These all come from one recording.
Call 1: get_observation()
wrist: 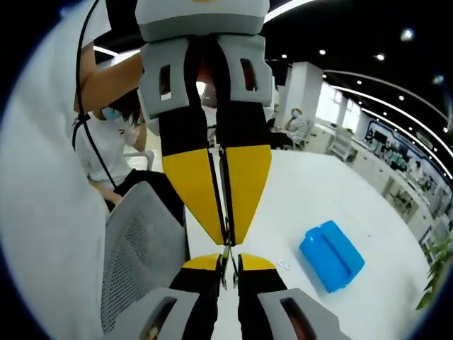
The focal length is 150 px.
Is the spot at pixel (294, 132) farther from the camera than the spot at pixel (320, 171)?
yes
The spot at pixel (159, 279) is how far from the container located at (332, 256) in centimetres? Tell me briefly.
Roughly 40.2 cm.
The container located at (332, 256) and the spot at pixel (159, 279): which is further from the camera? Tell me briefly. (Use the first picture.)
Looks like the container located at (332, 256).
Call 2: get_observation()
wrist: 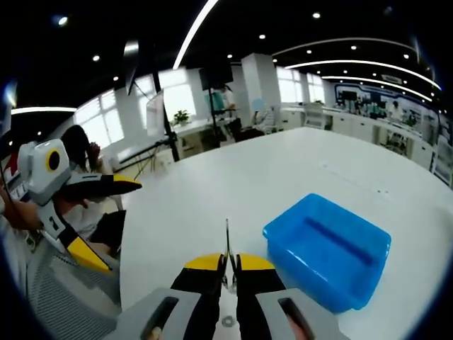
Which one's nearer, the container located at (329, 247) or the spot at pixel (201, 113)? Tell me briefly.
The container located at (329, 247), by the look of it.
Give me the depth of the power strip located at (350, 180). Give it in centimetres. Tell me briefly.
31.0 cm.
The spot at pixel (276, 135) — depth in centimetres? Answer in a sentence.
It's about 81.5 cm away.
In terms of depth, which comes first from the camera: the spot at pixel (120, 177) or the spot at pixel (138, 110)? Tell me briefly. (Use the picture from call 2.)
The spot at pixel (120, 177), it seems.
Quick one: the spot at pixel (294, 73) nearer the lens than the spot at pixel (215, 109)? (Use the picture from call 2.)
no
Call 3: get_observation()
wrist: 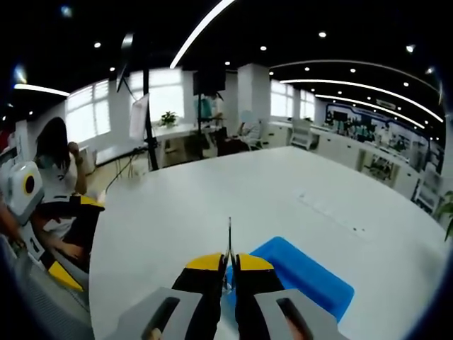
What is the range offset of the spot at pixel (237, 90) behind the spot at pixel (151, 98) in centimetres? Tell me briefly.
About 51.2 cm further away.
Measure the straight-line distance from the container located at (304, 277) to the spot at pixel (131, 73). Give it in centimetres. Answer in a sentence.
That's roughly 483.1 cm.
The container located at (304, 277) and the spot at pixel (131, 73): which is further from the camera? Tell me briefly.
The spot at pixel (131, 73), by depth.
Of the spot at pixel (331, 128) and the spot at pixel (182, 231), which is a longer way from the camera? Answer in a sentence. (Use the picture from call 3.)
The spot at pixel (331, 128) is further.
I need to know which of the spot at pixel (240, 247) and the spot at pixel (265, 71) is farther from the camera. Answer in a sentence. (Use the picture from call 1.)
The spot at pixel (240, 247) lies farther out.
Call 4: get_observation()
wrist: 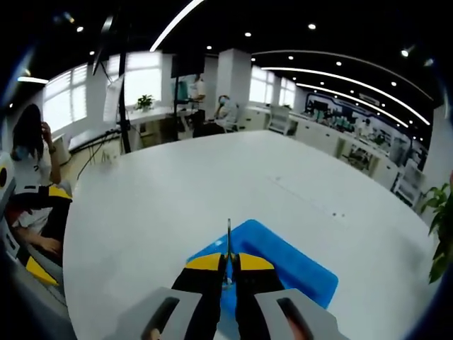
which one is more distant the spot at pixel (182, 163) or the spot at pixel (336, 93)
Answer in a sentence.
It would be the spot at pixel (336, 93).
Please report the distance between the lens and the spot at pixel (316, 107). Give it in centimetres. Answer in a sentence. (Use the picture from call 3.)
The camera is 492.3 cm from the spot at pixel (316, 107).
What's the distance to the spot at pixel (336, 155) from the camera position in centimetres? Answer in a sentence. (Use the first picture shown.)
It's 234.1 cm away.
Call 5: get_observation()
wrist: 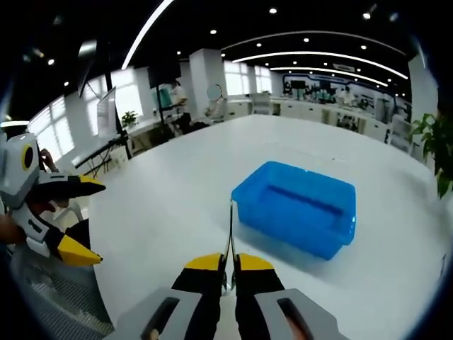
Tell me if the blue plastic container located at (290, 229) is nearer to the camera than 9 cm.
no
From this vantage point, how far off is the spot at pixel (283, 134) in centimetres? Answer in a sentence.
That's 57.5 cm.
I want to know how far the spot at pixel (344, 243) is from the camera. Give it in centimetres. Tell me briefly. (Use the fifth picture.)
Around 11.3 cm.
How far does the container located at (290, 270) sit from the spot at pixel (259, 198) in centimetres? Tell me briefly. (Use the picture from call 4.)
About 19.6 cm.
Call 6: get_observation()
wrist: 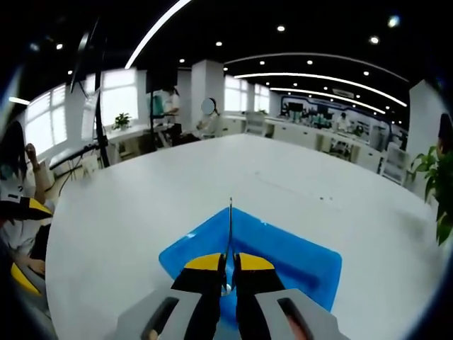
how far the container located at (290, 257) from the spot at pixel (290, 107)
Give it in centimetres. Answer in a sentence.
It's about 553.8 cm.
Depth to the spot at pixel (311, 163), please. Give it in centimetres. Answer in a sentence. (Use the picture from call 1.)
The depth is 77.4 cm.
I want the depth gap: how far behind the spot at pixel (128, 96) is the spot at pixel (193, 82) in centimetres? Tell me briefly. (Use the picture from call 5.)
Looks like 63.4 cm.
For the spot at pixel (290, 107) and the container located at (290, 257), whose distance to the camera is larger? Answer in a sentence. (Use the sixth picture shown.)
The spot at pixel (290, 107) is farther.
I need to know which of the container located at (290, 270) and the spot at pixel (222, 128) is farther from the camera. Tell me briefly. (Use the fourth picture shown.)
The spot at pixel (222, 128), by depth.
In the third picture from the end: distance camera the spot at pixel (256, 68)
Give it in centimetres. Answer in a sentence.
It's roughly 414.3 cm from the lens.
